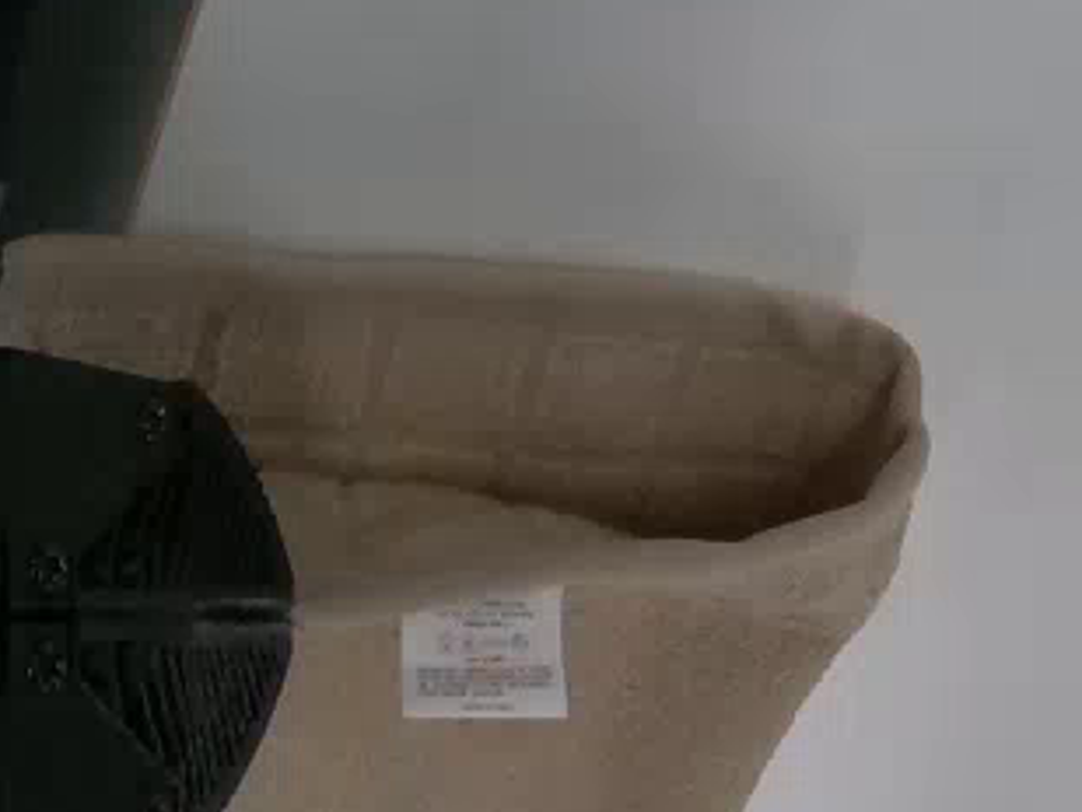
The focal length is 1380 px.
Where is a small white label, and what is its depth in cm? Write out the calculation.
Position in the image: (484, 652)
Edge pixels: (400, 656), (562, 656)
Span in pixels = 562 − 400 = 162 px
Actual span ≈ 3.6 cm
Distance = focal length × actual span / span in pixels = 1380 × 3.6 / 162 = 30.7 cm
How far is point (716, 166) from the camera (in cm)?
24.7
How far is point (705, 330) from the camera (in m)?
0.274
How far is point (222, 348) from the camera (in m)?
0.250
